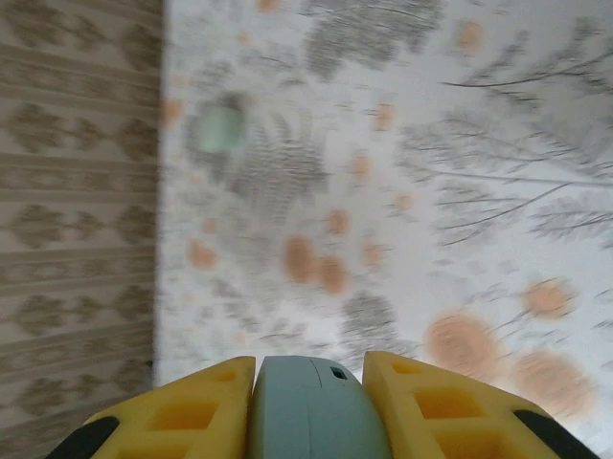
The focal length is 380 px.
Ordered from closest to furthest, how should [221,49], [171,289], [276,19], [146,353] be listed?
[276,19] → [221,49] → [171,289] → [146,353]

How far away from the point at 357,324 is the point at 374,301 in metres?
0.024

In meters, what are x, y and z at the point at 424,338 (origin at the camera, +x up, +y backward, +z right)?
(-0.063, -0.215, 0.067)

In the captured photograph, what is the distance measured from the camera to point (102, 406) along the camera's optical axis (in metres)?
0.662

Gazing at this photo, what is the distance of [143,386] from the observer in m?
0.694

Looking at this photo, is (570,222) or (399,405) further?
(570,222)

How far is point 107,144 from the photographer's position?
1.916 feet

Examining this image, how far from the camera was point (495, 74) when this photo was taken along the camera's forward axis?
0.585 ft

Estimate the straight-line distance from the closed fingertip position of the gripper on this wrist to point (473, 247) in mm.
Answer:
130

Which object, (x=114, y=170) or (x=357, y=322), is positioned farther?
(x=114, y=170)

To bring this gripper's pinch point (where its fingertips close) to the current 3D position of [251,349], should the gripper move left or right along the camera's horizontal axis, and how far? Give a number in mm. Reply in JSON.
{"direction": "left", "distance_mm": 59}

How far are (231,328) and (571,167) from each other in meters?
0.344

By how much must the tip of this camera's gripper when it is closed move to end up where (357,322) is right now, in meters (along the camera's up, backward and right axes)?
(-0.029, -0.163, 0.032)

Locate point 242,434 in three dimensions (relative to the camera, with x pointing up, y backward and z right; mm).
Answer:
(-36, -66, -12)

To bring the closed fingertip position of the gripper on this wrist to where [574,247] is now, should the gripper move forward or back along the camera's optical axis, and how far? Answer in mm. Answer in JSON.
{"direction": "forward", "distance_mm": 63}

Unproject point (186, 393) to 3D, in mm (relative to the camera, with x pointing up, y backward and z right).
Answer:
(-32, -71, -24)

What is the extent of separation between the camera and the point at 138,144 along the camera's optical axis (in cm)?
61.1

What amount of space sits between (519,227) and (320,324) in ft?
0.538

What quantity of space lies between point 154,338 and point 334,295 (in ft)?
1.787

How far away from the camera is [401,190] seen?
0.224 m

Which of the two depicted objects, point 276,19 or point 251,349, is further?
point 251,349

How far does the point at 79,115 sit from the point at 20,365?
1.300ft

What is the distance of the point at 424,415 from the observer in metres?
0.070

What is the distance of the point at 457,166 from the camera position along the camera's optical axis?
19.6 cm

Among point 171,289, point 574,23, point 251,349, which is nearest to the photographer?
point 574,23

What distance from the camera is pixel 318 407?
2.93 inches
